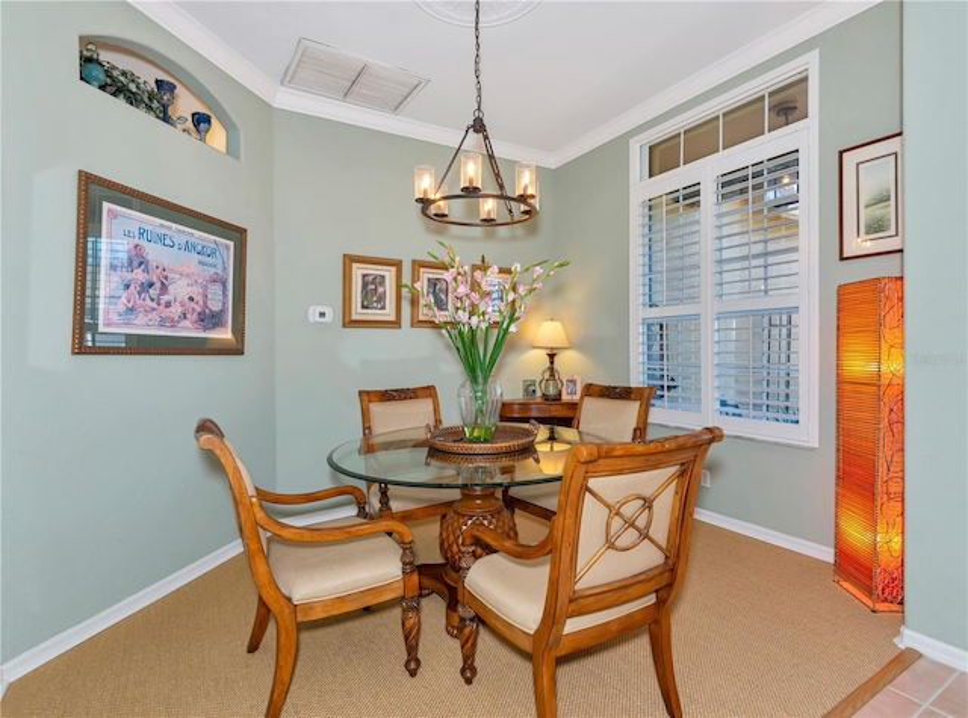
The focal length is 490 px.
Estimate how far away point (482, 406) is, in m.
2.314
